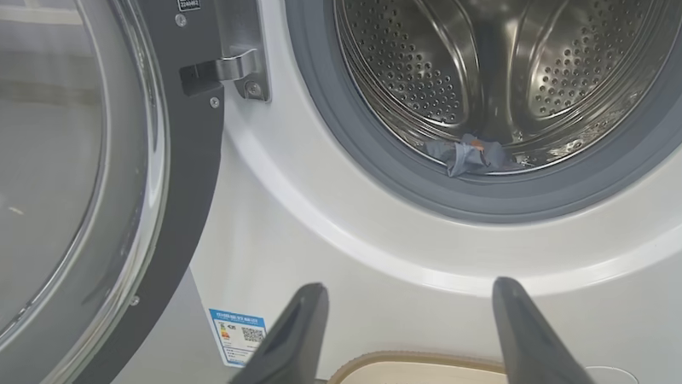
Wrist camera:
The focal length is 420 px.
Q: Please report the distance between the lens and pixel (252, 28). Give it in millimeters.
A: I'd estimate 328 millimeters.
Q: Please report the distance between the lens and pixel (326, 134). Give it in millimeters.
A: I'd estimate 364 millimeters.
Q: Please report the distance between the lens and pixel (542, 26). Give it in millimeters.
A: I'd estimate 543 millimeters.
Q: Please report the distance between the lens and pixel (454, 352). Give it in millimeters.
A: I'd estimate 443 millimeters.
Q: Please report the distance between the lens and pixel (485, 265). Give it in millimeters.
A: I'd estimate 391 millimeters.
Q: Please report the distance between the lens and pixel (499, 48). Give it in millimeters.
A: I'd estimate 569 millimeters.
